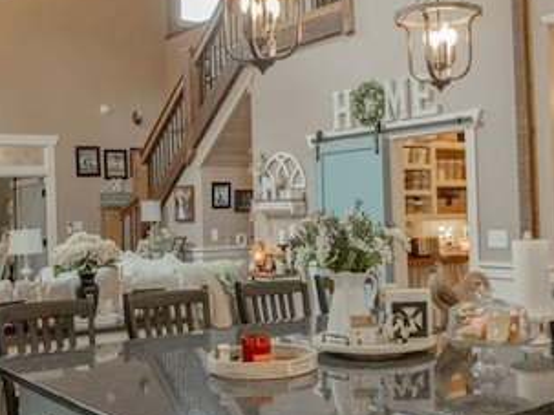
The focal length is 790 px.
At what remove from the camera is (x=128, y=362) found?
9.53 ft

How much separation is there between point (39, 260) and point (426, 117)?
6447mm

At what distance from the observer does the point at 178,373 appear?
2.67 meters

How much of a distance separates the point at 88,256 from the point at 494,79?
11.2 feet

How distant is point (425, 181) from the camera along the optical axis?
9002 mm

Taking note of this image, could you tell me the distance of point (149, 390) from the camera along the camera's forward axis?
2457mm

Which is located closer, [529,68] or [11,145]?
[529,68]

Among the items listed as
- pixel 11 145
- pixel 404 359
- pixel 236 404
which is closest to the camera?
pixel 236 404

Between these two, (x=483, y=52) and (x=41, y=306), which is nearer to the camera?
(x=41, y=306)

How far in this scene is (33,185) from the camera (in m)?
11.1

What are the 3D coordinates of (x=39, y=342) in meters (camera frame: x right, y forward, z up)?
(-1.02, 3.45, -0.58)

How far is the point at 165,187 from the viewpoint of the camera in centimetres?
1059

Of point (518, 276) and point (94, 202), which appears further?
point (94, 202)

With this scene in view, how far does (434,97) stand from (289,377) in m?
4.68

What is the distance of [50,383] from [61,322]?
867 mm

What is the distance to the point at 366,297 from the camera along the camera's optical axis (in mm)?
2894

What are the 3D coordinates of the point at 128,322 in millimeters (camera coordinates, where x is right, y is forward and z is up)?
(-656, 3559, -511)

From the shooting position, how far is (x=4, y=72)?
35.2 feet

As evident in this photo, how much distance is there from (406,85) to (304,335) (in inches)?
164

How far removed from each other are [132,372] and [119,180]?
895 cm

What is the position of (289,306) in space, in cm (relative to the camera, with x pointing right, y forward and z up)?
(7, 435, -54)

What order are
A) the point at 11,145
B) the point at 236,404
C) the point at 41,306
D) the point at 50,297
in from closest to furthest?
the point at 236,404, the point at 41,306, the point at 50,297, the point at 11,145

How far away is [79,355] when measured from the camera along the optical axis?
10.2 ft
